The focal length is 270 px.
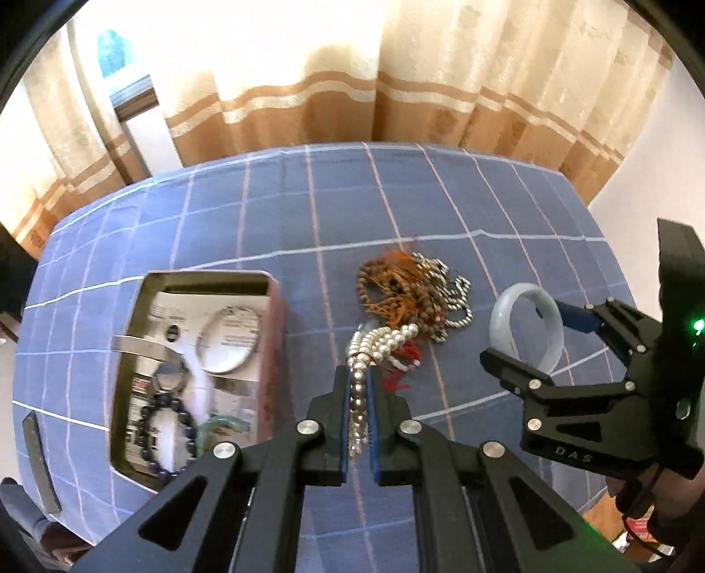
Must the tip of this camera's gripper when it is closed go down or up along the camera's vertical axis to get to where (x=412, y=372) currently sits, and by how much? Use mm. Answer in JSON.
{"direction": "down", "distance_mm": 27}

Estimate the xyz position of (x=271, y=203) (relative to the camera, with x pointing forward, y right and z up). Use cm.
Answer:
(31.1, -10.5, 12.5)

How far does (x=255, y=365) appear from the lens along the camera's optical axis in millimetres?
228

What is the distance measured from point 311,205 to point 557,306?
283 millimetres

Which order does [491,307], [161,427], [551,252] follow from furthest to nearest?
[551,252] → [491,307] → [161,427]

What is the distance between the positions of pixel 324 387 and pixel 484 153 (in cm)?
46.7

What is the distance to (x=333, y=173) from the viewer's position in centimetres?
33.9

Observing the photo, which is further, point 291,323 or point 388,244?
point 388,244

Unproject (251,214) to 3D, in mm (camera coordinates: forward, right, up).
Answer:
(302, -127, 108)

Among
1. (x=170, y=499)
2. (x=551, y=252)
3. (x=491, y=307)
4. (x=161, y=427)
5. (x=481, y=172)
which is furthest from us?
(x=481, y=172)

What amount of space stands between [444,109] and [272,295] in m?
0.718

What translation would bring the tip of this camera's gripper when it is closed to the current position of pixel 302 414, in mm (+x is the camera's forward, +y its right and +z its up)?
(83, -45, -60)

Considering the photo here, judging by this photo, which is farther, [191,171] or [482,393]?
[191,171]

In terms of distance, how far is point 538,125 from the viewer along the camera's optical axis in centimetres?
64.7

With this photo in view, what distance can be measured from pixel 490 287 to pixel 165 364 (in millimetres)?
351

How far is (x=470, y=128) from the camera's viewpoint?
0.699 metres

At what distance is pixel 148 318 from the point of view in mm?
226

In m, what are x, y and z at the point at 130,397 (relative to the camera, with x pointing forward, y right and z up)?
(0.187, -0.223, -0.093)

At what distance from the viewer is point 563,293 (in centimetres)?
28.4

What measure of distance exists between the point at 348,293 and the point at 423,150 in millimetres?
285

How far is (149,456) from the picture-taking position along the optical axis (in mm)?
169

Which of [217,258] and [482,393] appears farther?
[217,258]

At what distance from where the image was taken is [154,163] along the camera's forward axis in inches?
24.67

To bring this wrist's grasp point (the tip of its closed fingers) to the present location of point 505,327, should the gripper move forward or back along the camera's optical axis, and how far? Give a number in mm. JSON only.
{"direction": "forward", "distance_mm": 25}

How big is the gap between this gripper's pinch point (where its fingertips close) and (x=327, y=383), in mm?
106

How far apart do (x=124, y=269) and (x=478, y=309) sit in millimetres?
438

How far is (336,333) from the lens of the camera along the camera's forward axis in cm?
24.7
